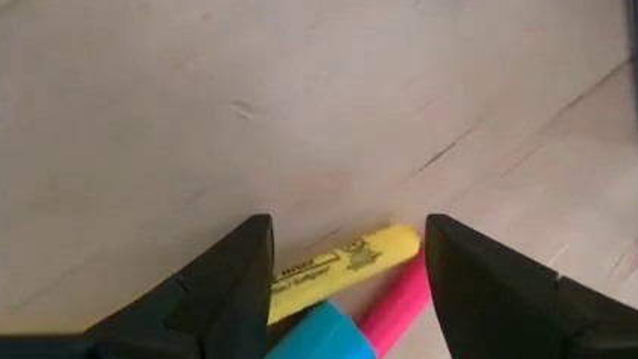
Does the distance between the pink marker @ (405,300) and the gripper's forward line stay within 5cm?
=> Yes.
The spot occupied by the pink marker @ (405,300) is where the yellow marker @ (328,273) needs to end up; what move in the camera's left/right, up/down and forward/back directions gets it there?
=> Right: 2.0cm / down: 1.1cm / forward: 1.7cm.
